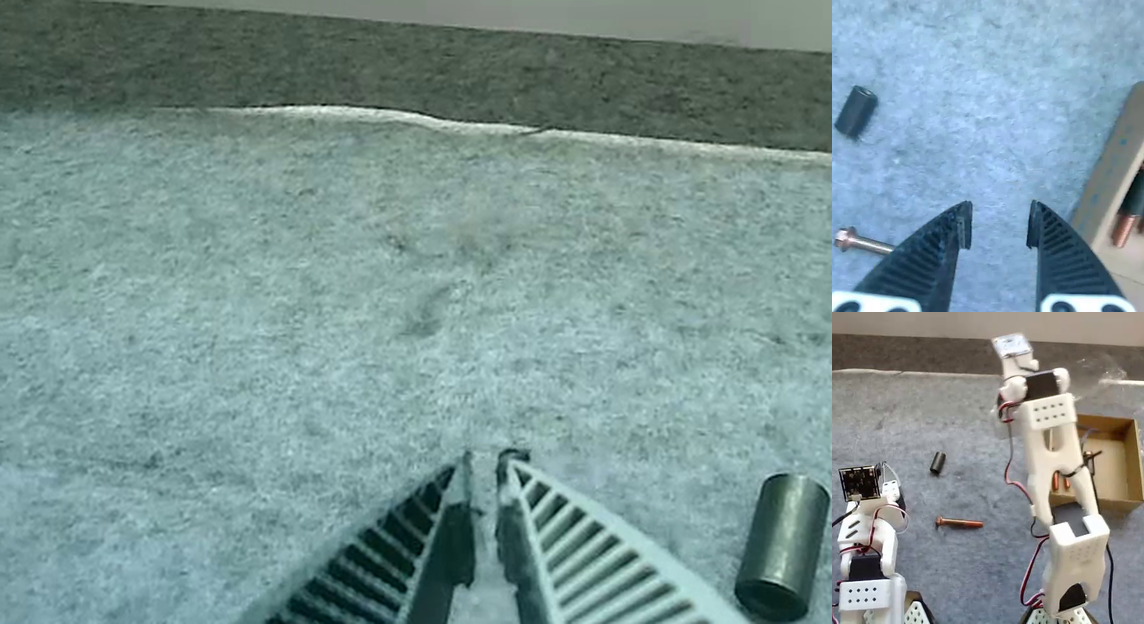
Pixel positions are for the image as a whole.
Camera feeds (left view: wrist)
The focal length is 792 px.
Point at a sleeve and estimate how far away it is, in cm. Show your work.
Position in the image: (783, 545)
Edge pixels: (765, 620), (801, 476)
Apparent size = √((801 − 765)² + (620 − 476)²) = 148 px
True size ≈ 3.9 cm
Distance from the camera = focal length × true size ÷ apparent size = 792 × 3.9 ÷ 148 = 20.9 cm
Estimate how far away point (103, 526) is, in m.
0.218
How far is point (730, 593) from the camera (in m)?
0.204
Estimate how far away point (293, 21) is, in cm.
43.0
